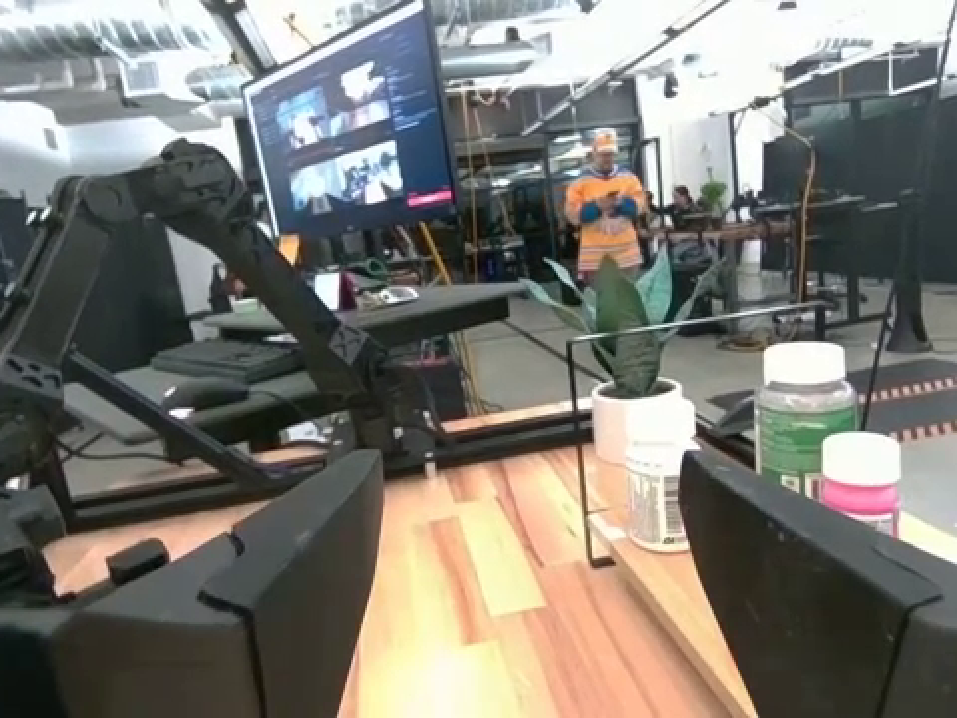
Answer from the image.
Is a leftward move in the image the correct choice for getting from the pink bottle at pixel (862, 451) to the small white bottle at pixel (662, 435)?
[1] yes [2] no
[1] yes
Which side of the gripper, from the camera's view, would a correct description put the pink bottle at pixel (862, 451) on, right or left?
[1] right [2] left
[1] right
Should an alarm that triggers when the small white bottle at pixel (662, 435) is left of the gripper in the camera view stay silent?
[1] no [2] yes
[2] yes
